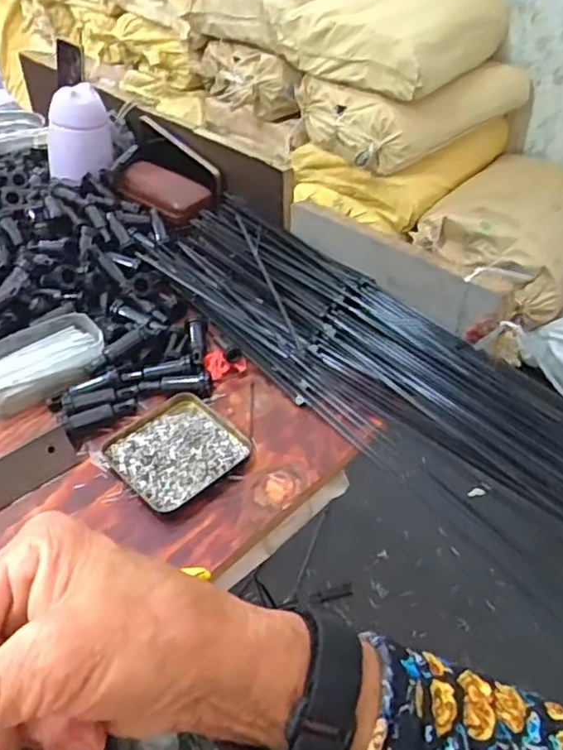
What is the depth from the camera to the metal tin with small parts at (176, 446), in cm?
51.9
